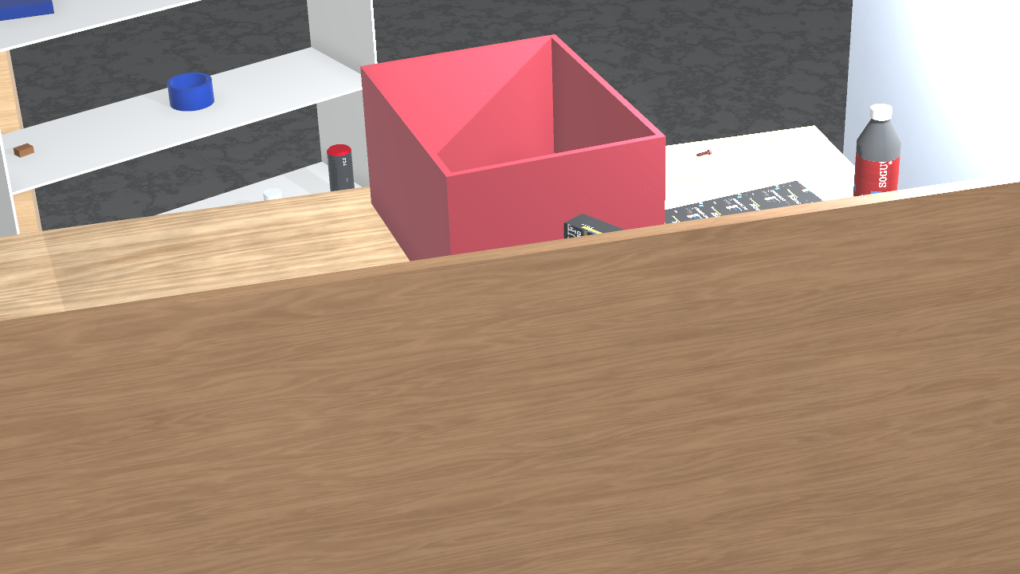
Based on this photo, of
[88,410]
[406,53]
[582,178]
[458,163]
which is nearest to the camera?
[88,410]

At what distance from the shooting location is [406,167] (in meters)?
2.416

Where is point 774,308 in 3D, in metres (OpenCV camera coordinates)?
(0.274, 0.022, 1.849)

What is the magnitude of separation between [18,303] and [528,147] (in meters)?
0.786

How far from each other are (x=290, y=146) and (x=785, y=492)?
306.8 cm

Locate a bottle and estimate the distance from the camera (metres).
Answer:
(877, 154), 2.494 metres

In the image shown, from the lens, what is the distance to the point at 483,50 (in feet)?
8.555

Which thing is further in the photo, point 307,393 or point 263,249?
point 263,249

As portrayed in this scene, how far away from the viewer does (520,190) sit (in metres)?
2.278

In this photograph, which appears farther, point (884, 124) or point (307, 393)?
point (884, 124)

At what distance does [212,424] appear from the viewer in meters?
1.752

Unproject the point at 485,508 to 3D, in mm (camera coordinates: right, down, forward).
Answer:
(-26, 233, 1881)

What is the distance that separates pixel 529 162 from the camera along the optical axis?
2.263 m

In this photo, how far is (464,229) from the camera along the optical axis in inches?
89.58

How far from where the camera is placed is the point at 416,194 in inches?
94.33

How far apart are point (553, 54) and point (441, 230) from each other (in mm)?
457

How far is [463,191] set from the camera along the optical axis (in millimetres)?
2249

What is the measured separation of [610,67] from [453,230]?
10.037 ft
